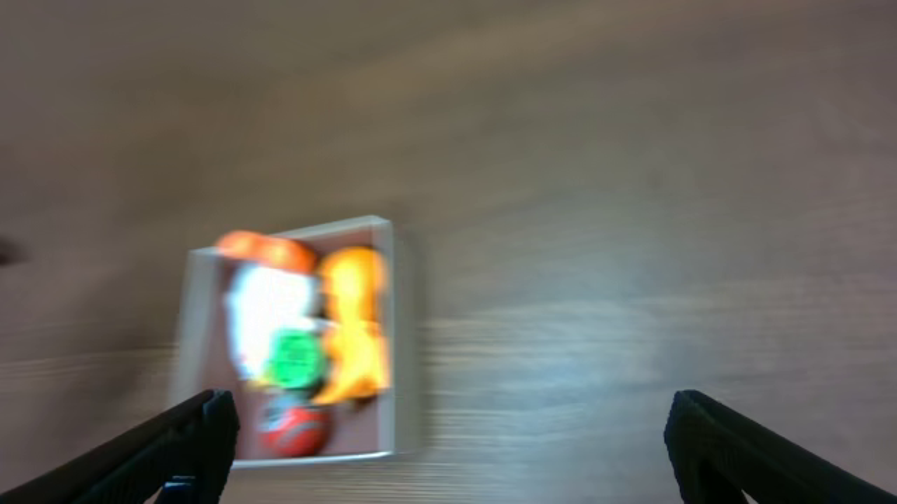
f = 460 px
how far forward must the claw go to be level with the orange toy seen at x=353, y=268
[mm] about 312mm
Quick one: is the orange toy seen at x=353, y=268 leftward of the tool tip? yes
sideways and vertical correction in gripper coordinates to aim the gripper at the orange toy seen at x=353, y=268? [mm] left: 88mm and down: 123mm
